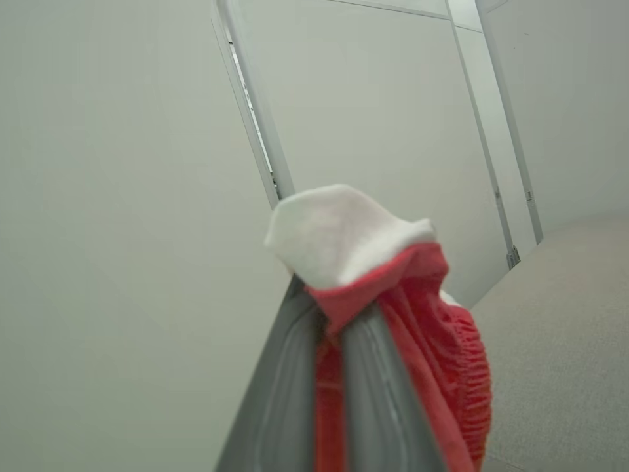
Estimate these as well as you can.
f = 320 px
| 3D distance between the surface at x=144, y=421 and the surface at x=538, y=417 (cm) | 60.2 |
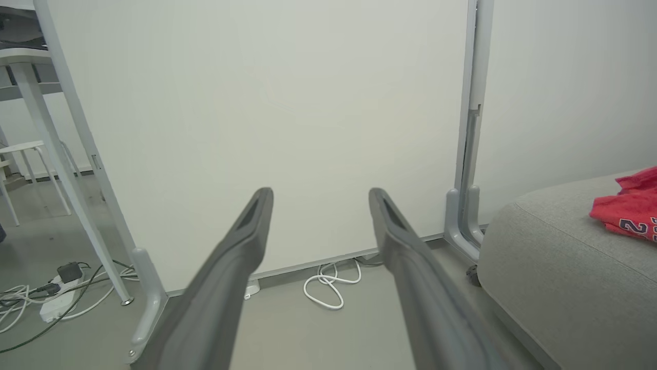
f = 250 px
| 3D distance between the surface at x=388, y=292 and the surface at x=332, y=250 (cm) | 21.1 |
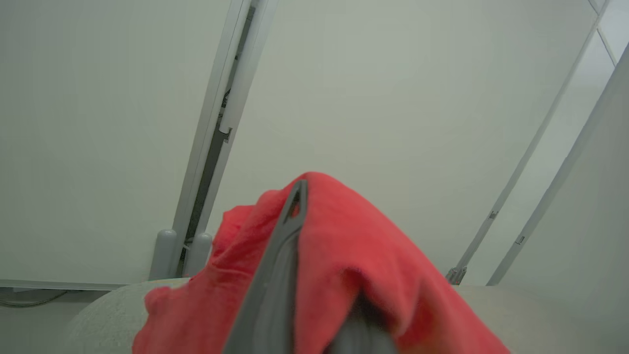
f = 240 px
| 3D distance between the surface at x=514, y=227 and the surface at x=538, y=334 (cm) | 56.8 |
